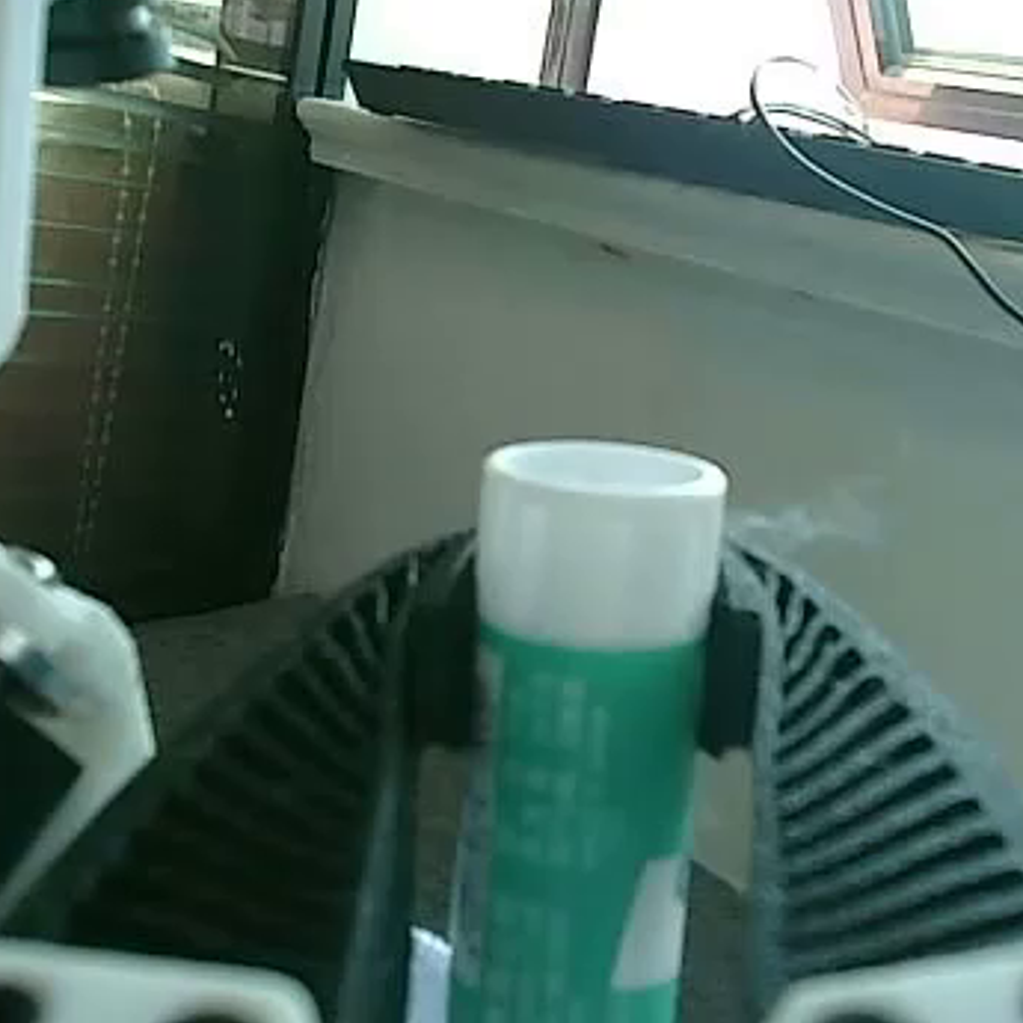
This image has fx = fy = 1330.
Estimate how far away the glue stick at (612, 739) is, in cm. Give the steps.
Real span: about 1.9 cm
Edge pixels: (483, 730), (696, 745)
Span in the image = sqrt((696 - 483)^2 + (745 - 730)^2) = 214 px
Depth = focal length * real span / span in the image = 1330 * 1.9 / 214 = 11.8 cm
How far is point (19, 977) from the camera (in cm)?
6.9
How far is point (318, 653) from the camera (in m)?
0.106
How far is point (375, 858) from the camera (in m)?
0.087
